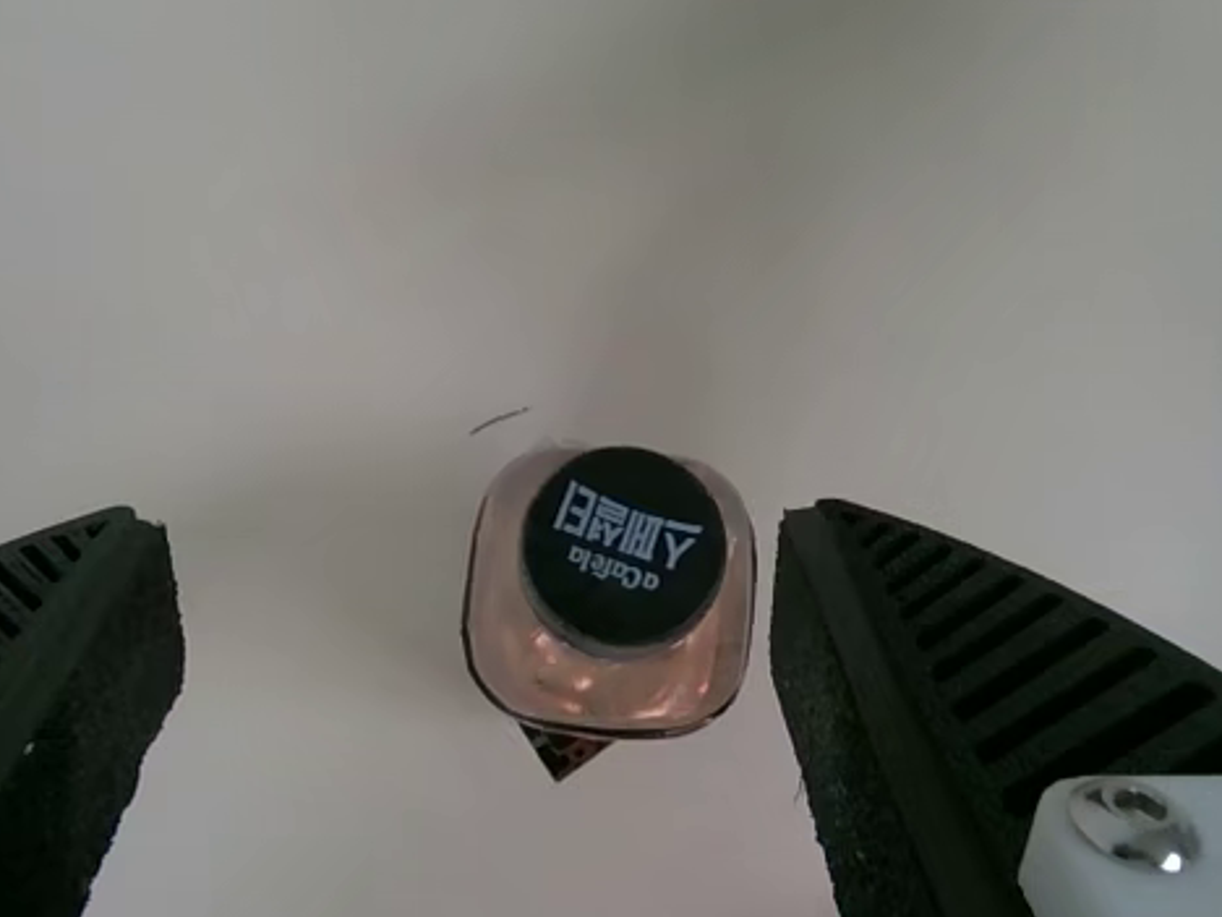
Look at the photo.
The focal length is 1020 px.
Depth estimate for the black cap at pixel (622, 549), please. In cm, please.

20

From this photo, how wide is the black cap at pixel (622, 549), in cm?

4

